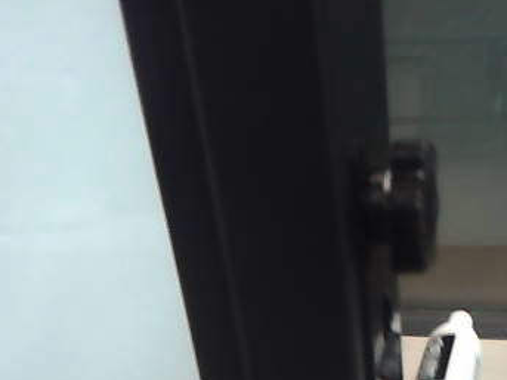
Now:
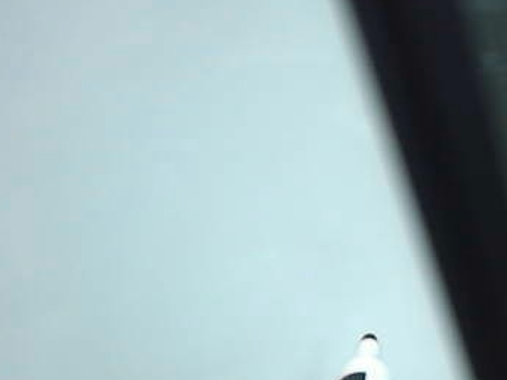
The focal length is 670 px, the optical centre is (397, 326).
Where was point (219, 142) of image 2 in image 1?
out of view
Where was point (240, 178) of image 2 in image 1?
out of view
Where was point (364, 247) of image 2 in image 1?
out of view
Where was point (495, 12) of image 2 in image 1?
out of view
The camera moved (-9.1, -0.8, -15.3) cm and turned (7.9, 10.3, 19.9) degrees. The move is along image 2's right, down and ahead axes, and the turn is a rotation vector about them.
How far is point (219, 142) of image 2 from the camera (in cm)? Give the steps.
In image 1: out of view, so can't triangulate
Depth by eye: about 22.5 cm
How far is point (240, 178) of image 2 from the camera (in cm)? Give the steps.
In image 1: out of view, so can't triangulate
Depth by eye: about 22.9 cm
